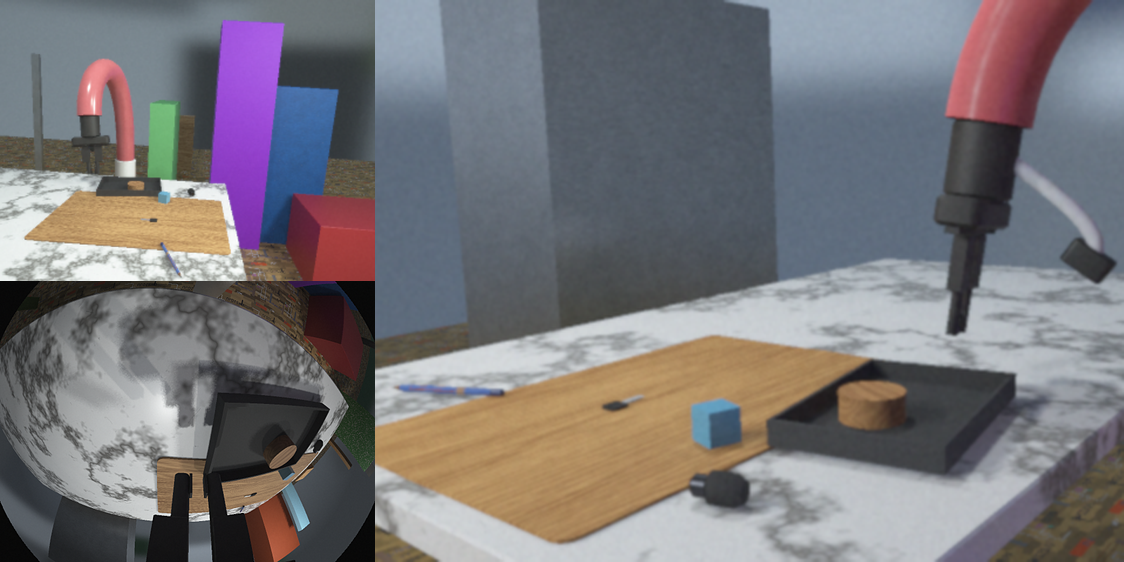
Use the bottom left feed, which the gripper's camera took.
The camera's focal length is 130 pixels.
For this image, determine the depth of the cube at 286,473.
Around 20.9 cm
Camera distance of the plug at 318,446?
Around 18.9 cm
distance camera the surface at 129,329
Around 7.6 cm
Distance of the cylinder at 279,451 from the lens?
Around 14.0 cm
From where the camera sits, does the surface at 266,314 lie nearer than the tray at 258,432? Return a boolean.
False
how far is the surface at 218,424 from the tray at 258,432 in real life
Around 7.0 cm
